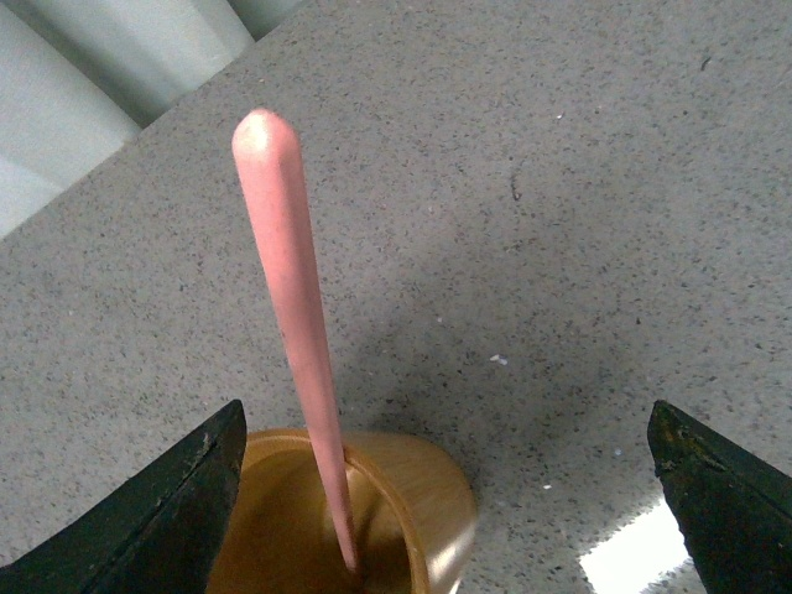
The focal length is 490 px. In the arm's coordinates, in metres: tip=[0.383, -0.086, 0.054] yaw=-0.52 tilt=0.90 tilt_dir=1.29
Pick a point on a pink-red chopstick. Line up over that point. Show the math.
Pink-red chopstick: pixel (293, 301)
Where the gripper would land: (500, 450)
Error right in the picture ≈ -0.013 m
Error up in the picture ≈ 0.012 m
Picture right, in the arm's axes = (cos(yaw), sin(yaw)) = (cos(-0.52), sin(-0.52)) = (0.868, -0.497)
Picture up, in the arm's axes = (-sin(yaw), cos(yaw)) = (0.497, 0.868)
Move = error right × picture right + error up × picture up = -0.013 × (0.868, -0.497) + 0.012 × (0.497, 0.868) = (-0.005, 0.017) m
Target = tip + move = (0.383, -0.086) + (-0.005, 0.017) = (0.378, -0.069) m
Distance to move = √((-0.005)² + 0.017²) = 0.018 m
Lined up before moving (within 0.02 m)? 0.018 < 0.02, so yes
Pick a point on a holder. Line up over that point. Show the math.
Holder: pixel (408, 507)
Where the gripper would land: (500, 450)
Error right in the picture ≈ -0.014 m
Error up in the picture ≈ -0.020 m
Picture right, in the arm's axes = (cos(yaw), sin(yaw)) = (cos(-0.52), sin(-0.52)) = (0.868, -0.497)
Picture up, in the arm's axes = (-sin(yaw), cos(yaw)) = (0.497, 0.868)
Move = error right × picture right + error up × picture up = -0.014 × (0.868, -0.497) + (-0.020) × (0.497, 0.868) = (-0.022, -0.010) m
Target = tip + move = (0.383, -0.086) + (-0.022, -0.010) = (0.361, -0.096) m
Distance to move = √((-0.022)² + (-0.010)²) = 0.024 m
Lined up before moving (within 0.02 m)? 0.024 ≥ 0.02, so no
